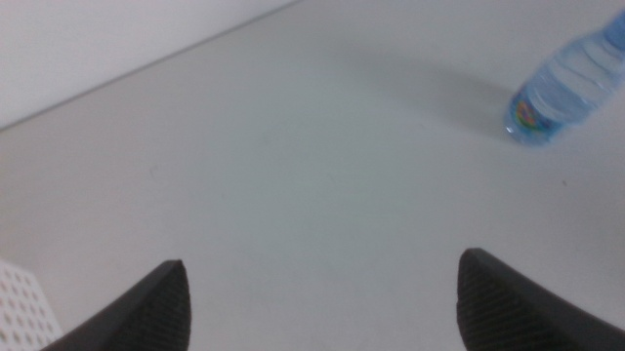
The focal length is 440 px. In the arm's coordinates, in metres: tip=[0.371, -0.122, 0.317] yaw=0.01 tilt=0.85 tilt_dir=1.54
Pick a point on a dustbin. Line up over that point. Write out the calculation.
Dustbin: pixel (20, 297)
Where the gripper would land: below the image
Gap right in the image ≈ -0.219 m
Gap up in the image ≈ 0.049 m
Image right, in the arm's axes = (cos(yaw), sin(yaw)) = (cos(0.01), sin(0.01)) = (1.000, 0.010)
Image up, in the arm's axes = (-sin(yaw), cos(yaw)) = (-0.010, 1.000)
Move = gap right * image right + gap up * image up = -0.219 * (1.000, 0.010) + 0.049 * (-0.010, 1.000) = (-0.219, 0.047) m
Goal = tip + move = (0.371, -0.122) + (-0.219, 0.047) = (0.152, -0.075) m
Length of the move = sqrt((-0.219)^2 + 0.047^2) = 0.224 m
Lined up before the move (within 0.02 m)? 0.224 >= 0.02, so no
